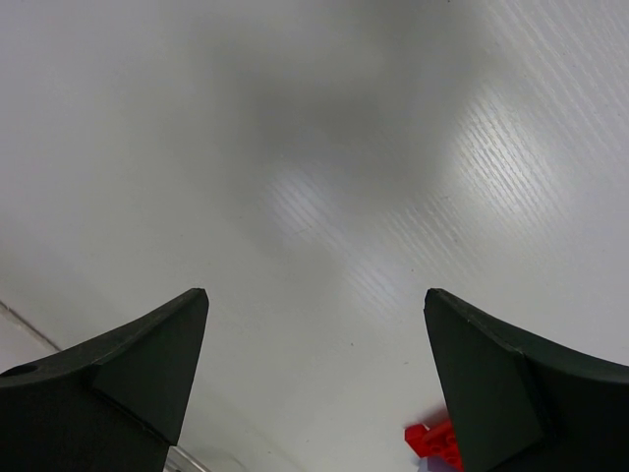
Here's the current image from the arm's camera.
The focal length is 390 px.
Query: Guess how far the point at (80, 384) is from the lens. Roughly is fine.
Result: 70 mm
Query: Estimate the real-world distance between the point at (103, 277) and the point at (118, 153). Roughly is fine.
Result: 107 mm
Query: Along the viewing direction, how far away is the point at (322, 197)? Roughly is fine.
Result: 234 mm
